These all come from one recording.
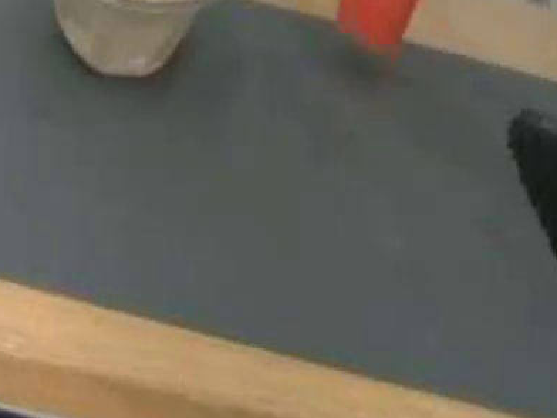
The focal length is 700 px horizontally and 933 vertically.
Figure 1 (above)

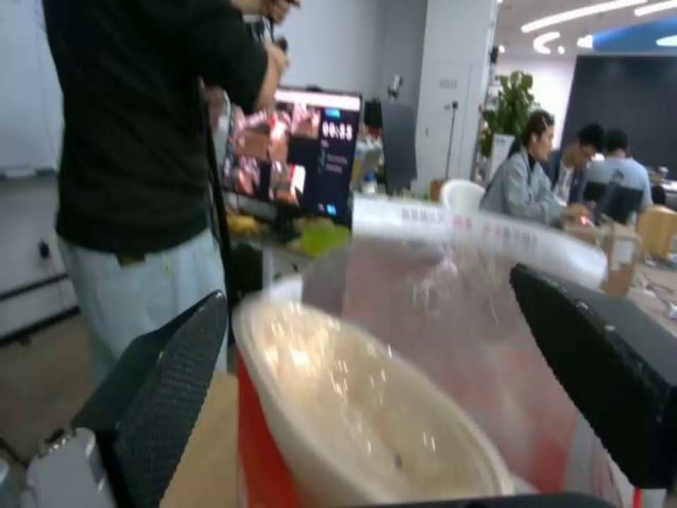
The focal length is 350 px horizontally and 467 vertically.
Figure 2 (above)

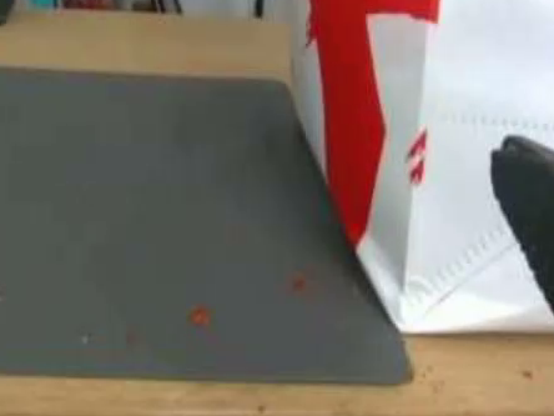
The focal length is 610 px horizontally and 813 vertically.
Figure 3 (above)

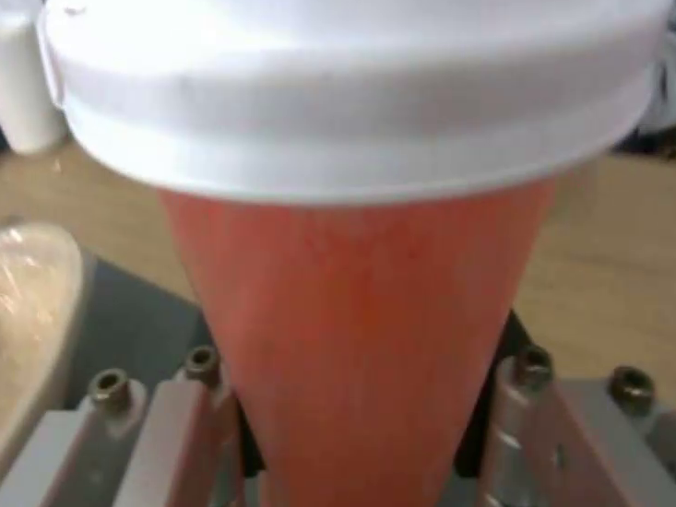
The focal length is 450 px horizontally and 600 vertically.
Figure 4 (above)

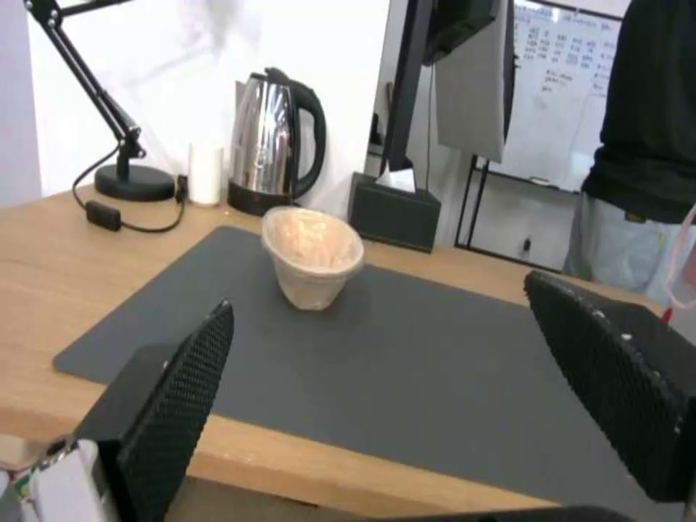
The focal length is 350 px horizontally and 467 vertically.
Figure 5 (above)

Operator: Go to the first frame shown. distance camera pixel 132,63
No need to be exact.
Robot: ~44 cm
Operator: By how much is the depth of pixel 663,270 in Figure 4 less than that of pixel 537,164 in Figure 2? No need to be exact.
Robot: 192 cm
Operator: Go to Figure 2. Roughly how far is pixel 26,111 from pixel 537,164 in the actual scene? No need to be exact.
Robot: ~301 cm
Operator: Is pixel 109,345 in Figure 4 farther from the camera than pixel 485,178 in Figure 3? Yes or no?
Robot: No
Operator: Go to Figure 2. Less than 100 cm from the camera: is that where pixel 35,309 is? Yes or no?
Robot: No
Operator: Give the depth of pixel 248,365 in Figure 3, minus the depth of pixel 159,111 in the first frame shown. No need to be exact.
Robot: -13 cm
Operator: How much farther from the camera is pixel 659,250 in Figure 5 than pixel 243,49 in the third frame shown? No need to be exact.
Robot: 26 cm
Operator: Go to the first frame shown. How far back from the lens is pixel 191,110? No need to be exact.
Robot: ~45 cm
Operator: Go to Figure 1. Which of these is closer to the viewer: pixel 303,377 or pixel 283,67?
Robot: Pixel 303,377
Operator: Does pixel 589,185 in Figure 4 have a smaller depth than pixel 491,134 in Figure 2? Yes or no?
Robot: Yes
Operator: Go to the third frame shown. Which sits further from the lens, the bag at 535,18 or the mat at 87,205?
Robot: The mat
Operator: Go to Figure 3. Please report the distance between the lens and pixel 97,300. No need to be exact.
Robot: ~33 cm
